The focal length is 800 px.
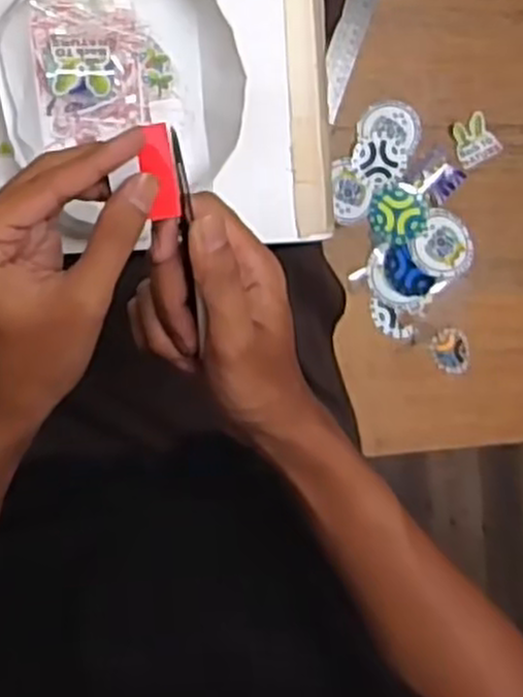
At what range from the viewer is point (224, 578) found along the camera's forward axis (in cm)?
46.9

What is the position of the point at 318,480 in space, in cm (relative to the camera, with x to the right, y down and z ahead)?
(2.6, 6.3, 43.9)

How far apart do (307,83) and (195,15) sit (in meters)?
0.098

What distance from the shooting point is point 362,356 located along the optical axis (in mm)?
790

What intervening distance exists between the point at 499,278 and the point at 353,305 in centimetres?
14.5

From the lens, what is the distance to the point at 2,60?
483mm

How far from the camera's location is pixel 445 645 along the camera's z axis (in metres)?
0.458

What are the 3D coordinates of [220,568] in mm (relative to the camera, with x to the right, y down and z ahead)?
(-25, 114, 472)

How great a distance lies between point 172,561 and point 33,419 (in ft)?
0.489

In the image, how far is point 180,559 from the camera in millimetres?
480

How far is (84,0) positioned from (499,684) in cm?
47.4

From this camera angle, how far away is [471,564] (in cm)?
169.3

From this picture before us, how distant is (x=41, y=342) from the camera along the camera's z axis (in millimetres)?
351

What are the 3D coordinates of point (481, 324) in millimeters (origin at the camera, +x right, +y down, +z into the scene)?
(205, -31, 805)

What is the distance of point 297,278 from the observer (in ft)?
2.277

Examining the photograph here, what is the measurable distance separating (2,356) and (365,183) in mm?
492

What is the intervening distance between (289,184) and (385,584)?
269 mm

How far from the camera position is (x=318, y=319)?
28.62 inches
